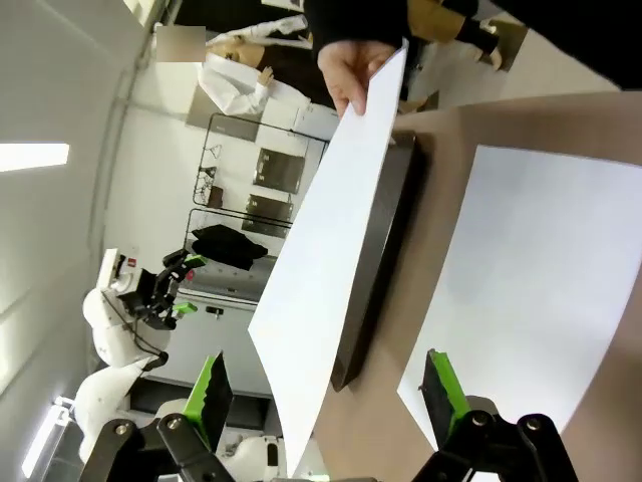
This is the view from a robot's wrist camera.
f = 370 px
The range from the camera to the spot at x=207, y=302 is 418.8 centimeters.
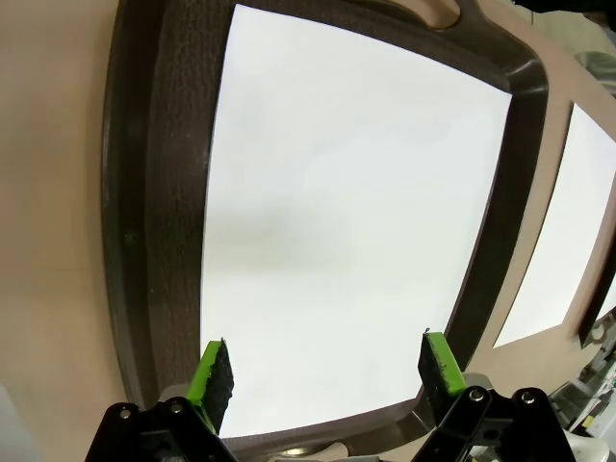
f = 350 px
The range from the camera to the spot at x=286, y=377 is 23.3 centimeters.
